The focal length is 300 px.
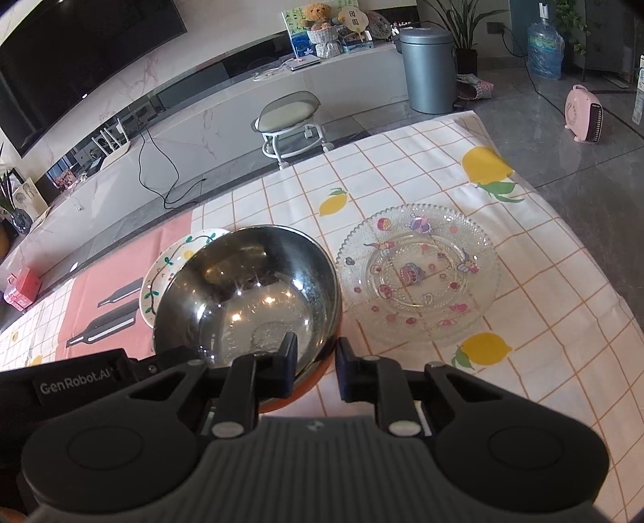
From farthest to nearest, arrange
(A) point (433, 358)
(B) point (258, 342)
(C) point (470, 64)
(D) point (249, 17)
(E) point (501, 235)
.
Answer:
(C) point (470, 64)
(D) point (249, 17)
(E) point (501, 235)
(A) point (433, 358)
(B) point (258, 342)

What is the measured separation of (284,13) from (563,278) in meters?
1.509

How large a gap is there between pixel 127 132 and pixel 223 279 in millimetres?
1539

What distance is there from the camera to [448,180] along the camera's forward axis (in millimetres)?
314

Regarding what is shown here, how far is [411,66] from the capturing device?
1027 millimetres

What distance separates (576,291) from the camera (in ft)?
0.633

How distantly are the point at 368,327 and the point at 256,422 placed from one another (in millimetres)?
183

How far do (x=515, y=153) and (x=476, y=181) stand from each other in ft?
2.843

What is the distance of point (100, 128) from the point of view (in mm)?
1149

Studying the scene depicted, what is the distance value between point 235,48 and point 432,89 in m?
0.934

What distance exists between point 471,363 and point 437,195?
187 millimetres

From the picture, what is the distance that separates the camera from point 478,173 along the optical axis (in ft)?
1.008

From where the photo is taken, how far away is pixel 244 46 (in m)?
1.131

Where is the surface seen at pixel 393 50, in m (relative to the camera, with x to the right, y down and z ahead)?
(0.344, -0.999, 1.061)

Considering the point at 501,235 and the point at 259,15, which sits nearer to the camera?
the point at 501,235

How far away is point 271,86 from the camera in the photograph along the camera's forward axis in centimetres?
110.6

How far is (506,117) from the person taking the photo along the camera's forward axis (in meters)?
1.021

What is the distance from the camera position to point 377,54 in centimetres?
107.3

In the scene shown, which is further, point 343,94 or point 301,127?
point 343,94

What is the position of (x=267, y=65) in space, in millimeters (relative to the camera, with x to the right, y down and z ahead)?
(-251, -1035, 1245)

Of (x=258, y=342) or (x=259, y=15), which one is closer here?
(x=258, y=342)

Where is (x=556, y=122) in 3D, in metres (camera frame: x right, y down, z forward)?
(1.108, -0.694, 0.938)

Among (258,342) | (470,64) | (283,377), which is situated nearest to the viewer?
(283,377)
